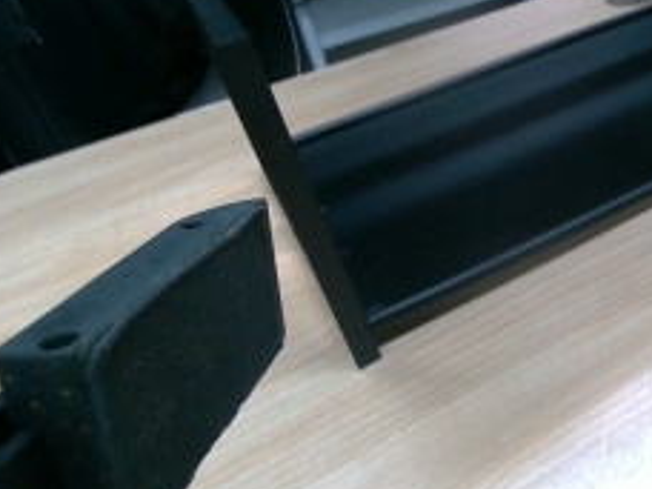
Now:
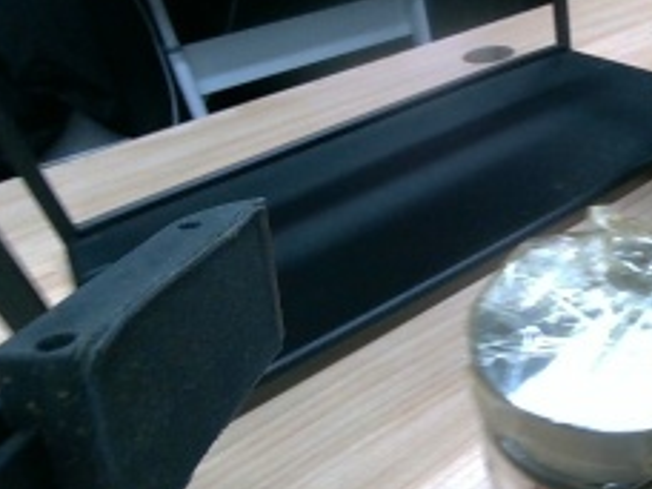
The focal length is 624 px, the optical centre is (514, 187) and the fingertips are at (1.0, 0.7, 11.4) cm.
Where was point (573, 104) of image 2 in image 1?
out of view
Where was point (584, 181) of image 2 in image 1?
out of view
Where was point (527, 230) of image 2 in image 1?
out of view
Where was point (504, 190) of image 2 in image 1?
out of view
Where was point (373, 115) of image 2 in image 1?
[516, 57]
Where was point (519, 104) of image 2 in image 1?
out of view
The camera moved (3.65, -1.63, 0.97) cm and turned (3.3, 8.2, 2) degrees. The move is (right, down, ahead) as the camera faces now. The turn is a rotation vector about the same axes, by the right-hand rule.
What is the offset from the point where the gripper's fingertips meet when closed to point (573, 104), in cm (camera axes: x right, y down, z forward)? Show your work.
In image 1: out of view, so can't triangulate
Estimated depth ≈ 36.6 cm
Right of the camera = (x - centre x) · depth / focal length = (573 - 514) · 36.6 / 624 = 3.5 cm
Down from the camera = (y - centre y) · depth / focal length = (104 - 187) · 36.6 / 624 = -4.9 cm
From the fingertips = (right, down, depth) - fingertips = (3.5, -4.9, 36.6) - (1.0, 0.7, 11.4) = (2.5, -5.6, 25.2) cm
Is that point where the fingertips would close? no
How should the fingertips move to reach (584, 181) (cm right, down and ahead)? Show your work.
In image 1: out of view, so can't triangulate
Estimated depth ≈ 29.4 cm
Right of the camera = (x - centre x) · depth / focal length = (584 - 514) · 29.4 / 624 = 3.3 cm
Down from the camera = (y - centre y) · depth / focal length = (181 - 187) · 29.4 / 624 = -0.3 cm
From the fingertips = (right, down, depth) - fingertips = (3.3, -0.3, 29.4) - (1.0, 0.7, 11.4) = (2.3, -1.0, 18.0) cm
Is that point where the fingertips would close? no
